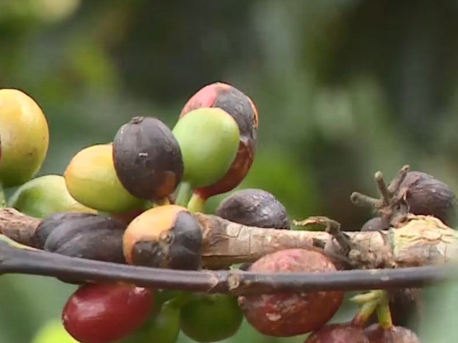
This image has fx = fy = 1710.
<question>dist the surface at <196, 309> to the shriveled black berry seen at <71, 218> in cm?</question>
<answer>2.3</answer>
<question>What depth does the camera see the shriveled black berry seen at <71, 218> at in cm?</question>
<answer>23.6</answer>
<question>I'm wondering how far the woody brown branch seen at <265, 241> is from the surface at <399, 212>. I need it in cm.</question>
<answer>1.9</answer>
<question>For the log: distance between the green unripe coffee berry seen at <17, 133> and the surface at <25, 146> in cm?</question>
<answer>0.2</answer>
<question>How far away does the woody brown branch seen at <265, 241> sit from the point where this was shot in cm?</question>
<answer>23.6</answer>
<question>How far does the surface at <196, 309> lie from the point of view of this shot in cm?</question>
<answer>24.3</answer>
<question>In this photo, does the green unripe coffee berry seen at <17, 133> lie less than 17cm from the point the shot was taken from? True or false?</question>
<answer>False</answer>
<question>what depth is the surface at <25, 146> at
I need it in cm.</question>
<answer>25.2</answer>
